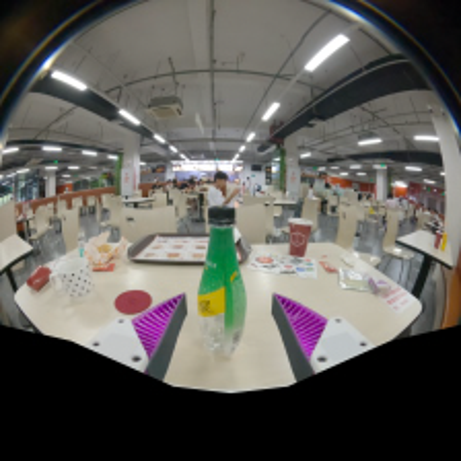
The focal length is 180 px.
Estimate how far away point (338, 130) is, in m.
4.635
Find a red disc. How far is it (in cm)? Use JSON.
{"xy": [134, 301], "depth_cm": 32.1}
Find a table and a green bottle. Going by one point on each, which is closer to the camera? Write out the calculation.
Table: pixel (342, 305), depth ≈ 31.7 cm
Green bottle: pixel (221, 289), depth ≈ 17.7 cm
Compare the depths: 17.7 < 31.7
Answer: green bottle
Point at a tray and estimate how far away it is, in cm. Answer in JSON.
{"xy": [171, 250], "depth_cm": 62.7}
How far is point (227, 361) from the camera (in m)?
0.207
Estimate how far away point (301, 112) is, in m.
3.658
